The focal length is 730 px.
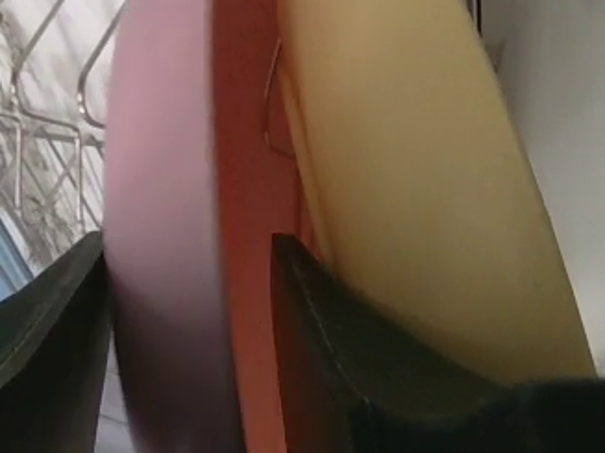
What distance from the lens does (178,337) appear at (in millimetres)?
110

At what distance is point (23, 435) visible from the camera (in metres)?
0.080

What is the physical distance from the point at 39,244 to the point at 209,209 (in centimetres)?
39.0

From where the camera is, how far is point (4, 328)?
0.299 ft

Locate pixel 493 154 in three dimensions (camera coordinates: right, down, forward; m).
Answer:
(0.027, -0.010, 0.105)

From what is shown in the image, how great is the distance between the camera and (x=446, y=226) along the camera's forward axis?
105 mm

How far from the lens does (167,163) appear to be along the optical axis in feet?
0.361

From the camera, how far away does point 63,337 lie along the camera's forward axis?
0.097 meters

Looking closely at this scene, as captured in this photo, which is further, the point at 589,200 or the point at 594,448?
the point at 589,200

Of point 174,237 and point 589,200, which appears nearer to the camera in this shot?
point 174,237

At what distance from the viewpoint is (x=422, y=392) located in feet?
0.245

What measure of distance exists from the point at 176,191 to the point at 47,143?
11.88 inches

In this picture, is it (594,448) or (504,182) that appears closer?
(594,448)

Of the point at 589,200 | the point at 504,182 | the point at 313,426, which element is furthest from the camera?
the point at 589,200

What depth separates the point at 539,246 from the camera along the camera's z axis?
0.104 meters

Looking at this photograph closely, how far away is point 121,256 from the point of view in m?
0.114

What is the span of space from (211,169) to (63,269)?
0.104ft

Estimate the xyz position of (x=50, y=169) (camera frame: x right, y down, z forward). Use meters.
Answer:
(-0.143, -0.032, 0.399)

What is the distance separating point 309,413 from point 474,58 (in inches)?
2.23

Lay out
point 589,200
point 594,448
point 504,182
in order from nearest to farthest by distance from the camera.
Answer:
point 594,448 < point 504,182 < point 589,200

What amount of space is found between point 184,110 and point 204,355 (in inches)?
1.46

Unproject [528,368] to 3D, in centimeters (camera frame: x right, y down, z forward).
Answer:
(3.0, 1.9, 10.2)

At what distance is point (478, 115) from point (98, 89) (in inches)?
10.51
